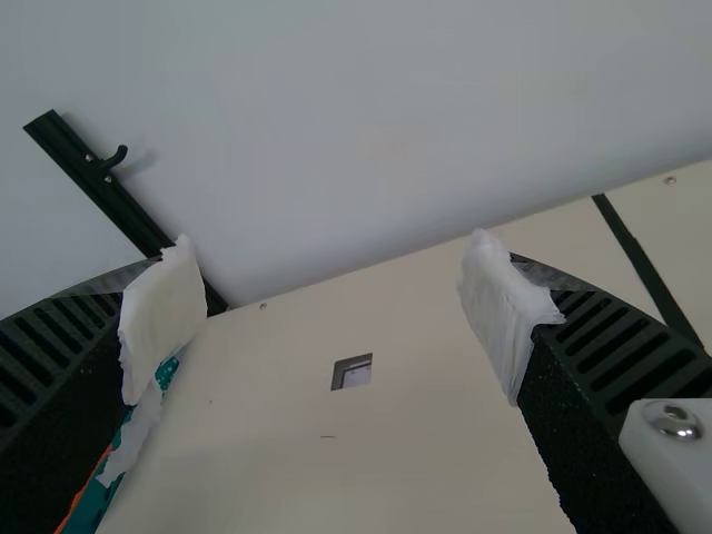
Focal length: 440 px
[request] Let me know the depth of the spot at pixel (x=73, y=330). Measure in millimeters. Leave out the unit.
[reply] 82
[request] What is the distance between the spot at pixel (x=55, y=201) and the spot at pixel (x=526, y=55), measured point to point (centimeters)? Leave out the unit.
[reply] 87.4
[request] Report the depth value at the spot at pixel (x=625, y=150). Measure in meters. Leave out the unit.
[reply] 0.649
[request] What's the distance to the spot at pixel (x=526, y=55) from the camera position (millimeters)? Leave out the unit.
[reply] 591
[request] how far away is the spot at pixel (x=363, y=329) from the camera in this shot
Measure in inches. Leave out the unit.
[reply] 26.6
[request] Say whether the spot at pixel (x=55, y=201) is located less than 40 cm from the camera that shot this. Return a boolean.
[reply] false
